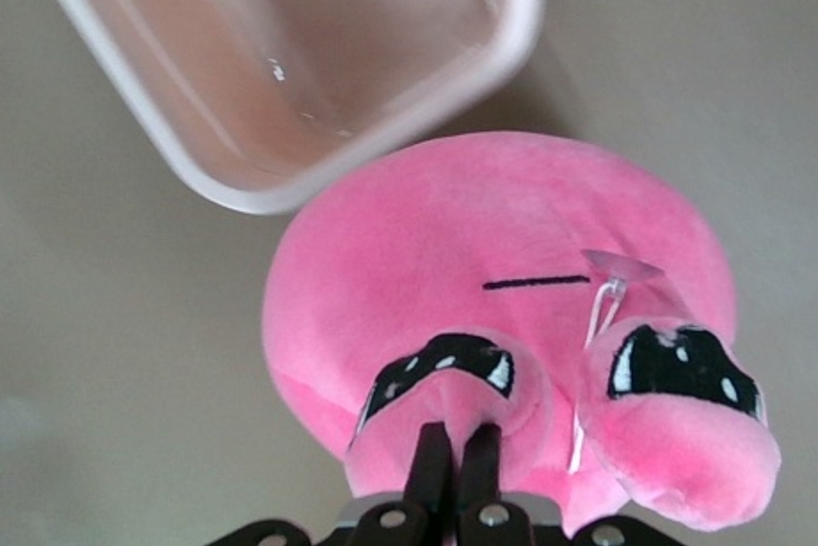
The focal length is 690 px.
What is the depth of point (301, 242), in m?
0.320
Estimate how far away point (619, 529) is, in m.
0.109
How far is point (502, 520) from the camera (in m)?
0.115
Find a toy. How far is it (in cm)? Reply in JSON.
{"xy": [523, 283], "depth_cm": 27.0}
